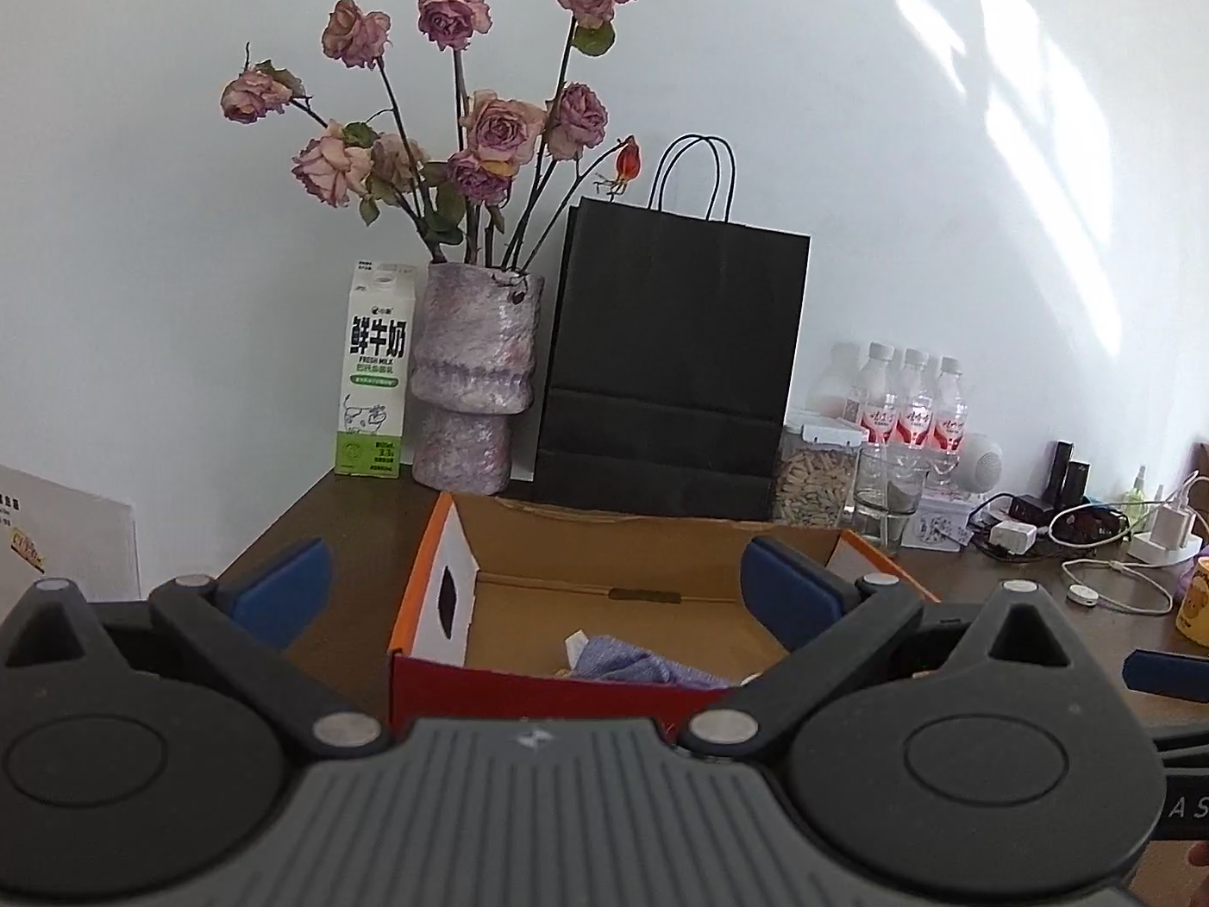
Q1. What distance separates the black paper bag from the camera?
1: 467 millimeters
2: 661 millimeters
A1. 2

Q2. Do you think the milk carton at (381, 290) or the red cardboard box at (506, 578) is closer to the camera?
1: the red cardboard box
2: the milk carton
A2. 1

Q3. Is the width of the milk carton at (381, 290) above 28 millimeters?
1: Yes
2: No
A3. 1

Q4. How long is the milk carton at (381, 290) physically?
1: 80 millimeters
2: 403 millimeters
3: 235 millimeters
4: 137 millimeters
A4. 3

